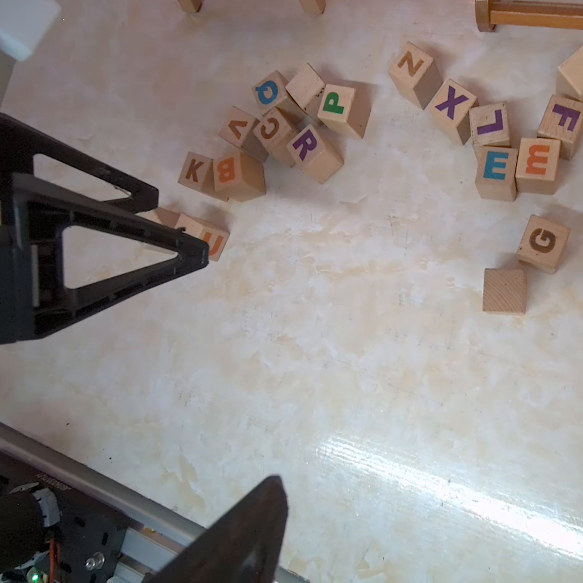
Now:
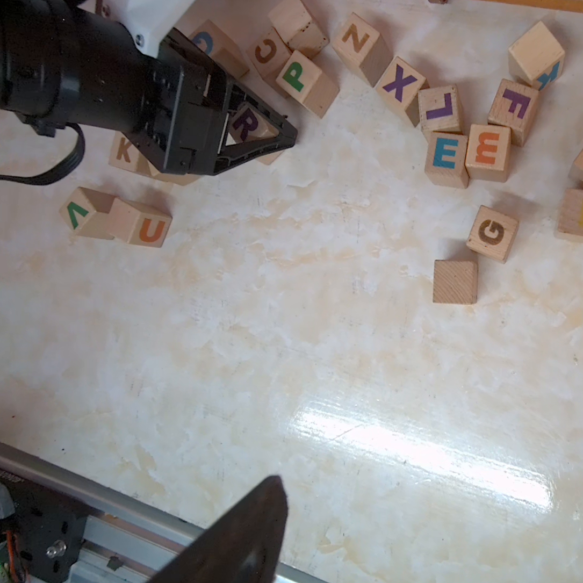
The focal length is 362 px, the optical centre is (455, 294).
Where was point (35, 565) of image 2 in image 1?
[73, 578]
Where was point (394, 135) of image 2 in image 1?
[443, 152]
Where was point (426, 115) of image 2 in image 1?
[477, 130]
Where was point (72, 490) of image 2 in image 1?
[115, 500]
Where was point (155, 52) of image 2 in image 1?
moved
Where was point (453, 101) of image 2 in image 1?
[503, 117]
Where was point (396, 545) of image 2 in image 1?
[439, 571]
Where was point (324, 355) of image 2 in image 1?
[368, 366]
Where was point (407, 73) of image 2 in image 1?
[459, 93]
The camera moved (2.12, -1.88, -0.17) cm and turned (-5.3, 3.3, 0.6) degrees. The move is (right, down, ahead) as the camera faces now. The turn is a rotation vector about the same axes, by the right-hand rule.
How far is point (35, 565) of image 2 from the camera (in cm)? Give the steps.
Same point in image 1: (73, 578)
Lens distortion: small, but non-square pixels can throw off triangulation
Depth ≈ 33.7 cm
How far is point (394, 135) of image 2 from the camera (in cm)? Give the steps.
Same point in image 1: (443, 152)
Lens distortion: small, but non-square pixels can throw off triangulation
Depth ≈ 30.4 cm
